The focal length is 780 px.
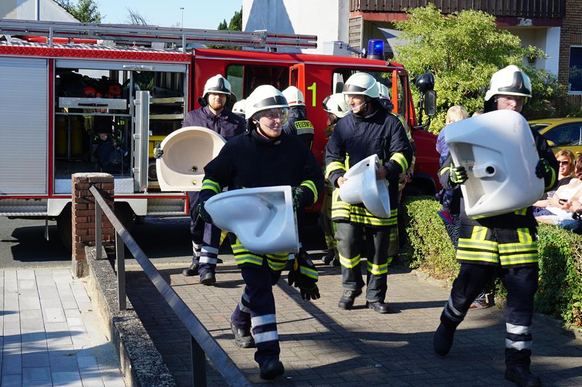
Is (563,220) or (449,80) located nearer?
(563,220)

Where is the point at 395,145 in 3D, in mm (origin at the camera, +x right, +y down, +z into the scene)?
(901, -418, 6706)

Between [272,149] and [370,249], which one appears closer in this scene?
[272,149]

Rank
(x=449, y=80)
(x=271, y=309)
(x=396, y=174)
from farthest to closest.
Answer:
(x=449, y=80) → (x=396, y=174) → (x=271, y=309)

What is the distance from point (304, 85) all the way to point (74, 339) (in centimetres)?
468

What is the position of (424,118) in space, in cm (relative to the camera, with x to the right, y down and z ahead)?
(223, -124, 1290)

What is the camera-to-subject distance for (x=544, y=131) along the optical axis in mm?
13213

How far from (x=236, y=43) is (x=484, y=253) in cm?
573

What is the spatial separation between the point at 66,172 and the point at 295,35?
11.2 feet

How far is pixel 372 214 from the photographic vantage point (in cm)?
662

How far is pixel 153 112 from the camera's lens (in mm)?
9207

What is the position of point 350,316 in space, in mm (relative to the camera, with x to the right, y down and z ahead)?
(507, 1046, 6619)

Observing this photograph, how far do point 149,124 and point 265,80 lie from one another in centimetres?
166

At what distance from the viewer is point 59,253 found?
31.3 feet

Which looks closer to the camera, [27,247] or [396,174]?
[396,174]

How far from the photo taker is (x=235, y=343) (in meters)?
5.72

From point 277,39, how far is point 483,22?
768cm

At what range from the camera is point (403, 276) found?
27.4 feet

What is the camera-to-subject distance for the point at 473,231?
509 centimetres

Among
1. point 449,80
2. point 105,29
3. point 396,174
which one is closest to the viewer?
point 396,174

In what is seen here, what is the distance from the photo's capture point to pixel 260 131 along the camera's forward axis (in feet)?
17.0

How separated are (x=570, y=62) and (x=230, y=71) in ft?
47.4

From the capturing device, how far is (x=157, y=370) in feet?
14.9
